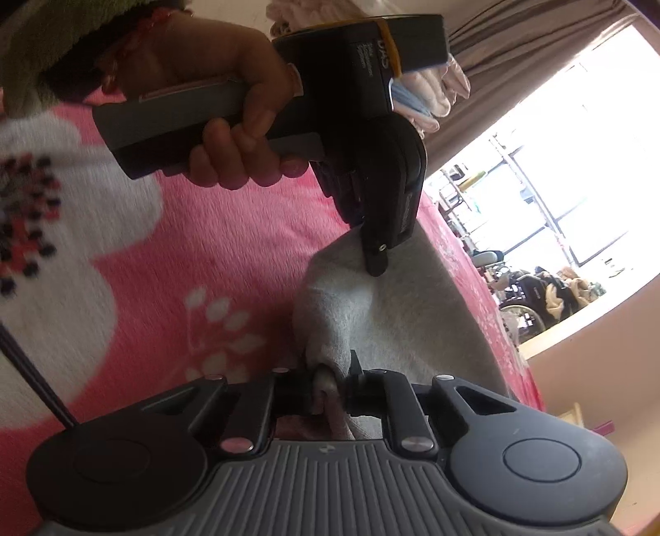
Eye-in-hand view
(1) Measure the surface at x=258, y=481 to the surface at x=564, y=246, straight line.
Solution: 3.318 m
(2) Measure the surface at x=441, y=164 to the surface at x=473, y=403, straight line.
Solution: 1.666 m
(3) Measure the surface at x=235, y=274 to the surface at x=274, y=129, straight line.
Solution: 0.092 m
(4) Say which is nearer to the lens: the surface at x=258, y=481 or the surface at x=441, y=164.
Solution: the surface at x=258, y=481
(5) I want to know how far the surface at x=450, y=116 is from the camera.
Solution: 1.361 m
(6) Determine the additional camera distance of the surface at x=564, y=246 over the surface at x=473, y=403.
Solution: 2.289 m
